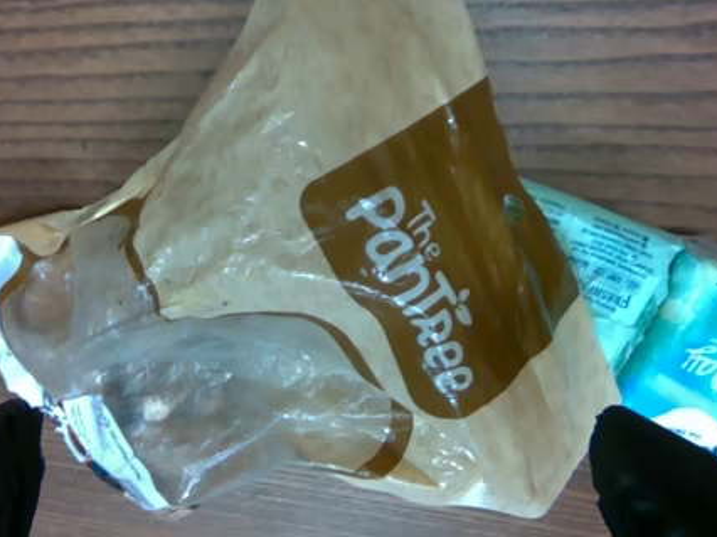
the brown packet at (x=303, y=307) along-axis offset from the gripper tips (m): 0.04
